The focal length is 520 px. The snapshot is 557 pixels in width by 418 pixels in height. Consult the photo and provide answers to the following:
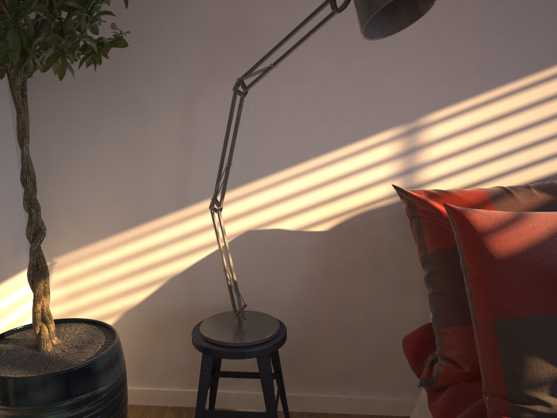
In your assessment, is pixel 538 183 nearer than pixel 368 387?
Yes

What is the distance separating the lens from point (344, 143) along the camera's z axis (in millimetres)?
1929

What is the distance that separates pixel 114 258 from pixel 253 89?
866mm

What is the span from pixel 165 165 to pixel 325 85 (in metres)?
0.67

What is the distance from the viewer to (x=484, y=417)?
1.36 meters

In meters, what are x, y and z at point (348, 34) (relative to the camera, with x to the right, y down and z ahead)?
(0.24, -0.60, 1.86)

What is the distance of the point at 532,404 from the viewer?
4.01 ft

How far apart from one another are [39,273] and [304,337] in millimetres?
1048

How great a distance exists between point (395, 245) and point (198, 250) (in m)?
0.77

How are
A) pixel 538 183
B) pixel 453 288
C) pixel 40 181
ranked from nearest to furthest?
pixel 453 288, pixel 538 183, pixel 40 181

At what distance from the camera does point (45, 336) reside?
153cm

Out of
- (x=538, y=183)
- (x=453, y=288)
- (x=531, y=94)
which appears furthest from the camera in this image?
(x=531, y=94)

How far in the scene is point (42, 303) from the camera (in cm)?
152

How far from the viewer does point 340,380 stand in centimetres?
211

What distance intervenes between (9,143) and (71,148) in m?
0.23

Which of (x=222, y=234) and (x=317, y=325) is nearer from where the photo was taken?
(x=222, y=234)

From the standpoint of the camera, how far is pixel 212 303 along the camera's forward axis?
2090mm

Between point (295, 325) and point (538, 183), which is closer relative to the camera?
point (538, 183)

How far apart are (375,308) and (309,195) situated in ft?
1.72

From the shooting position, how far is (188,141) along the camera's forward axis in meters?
1.97

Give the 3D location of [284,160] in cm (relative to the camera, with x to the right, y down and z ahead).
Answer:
(2, -18, 196)

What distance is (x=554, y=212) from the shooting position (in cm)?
146

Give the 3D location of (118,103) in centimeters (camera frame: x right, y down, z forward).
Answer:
(-60, -39, 197)
